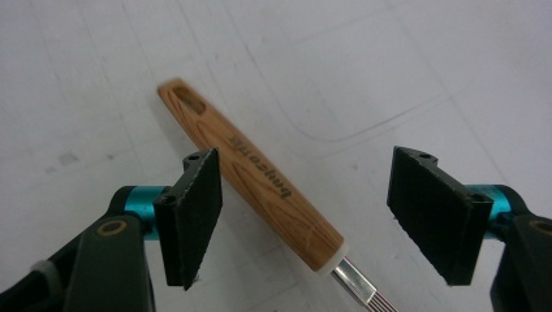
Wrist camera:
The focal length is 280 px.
What would the wooden handle measure tip to tip (inches)?
4.6
0.3 in: is the wooden handle wider than that? (Y/N)
Y.
